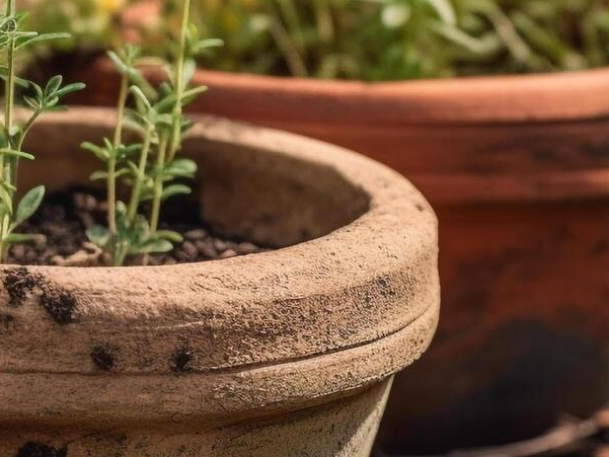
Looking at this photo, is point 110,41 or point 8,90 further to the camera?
point 110,41

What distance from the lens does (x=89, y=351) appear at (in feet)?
4.98

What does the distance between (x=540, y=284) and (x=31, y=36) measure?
1.09m

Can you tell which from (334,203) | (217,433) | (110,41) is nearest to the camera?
(217,433)

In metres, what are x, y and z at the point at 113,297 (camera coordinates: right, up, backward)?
(-0.18, -0.06, -1.53)

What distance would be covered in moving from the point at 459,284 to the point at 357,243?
0.75 m

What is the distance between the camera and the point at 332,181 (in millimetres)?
2030

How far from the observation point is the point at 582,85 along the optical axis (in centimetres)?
243

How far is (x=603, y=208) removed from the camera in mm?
2487

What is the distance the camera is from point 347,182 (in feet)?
6.56

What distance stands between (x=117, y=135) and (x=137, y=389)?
47 cm

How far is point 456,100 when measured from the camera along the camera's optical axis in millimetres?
2349

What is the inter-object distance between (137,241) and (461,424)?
83cm

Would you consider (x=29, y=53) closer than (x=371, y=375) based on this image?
No

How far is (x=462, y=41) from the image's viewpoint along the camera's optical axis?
2513 mm

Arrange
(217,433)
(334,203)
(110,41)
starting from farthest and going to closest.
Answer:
(110,41)
(334,203)
(217,433)

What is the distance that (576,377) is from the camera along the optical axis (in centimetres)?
262

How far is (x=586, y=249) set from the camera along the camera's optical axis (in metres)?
2.51

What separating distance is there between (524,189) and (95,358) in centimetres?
101

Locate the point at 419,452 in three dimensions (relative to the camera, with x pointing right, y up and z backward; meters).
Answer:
(0.17, -0.34, -2.53)

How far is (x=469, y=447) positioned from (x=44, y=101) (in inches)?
43.1

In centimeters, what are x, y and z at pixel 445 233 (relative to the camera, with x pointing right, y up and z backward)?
(20, -1, -241)
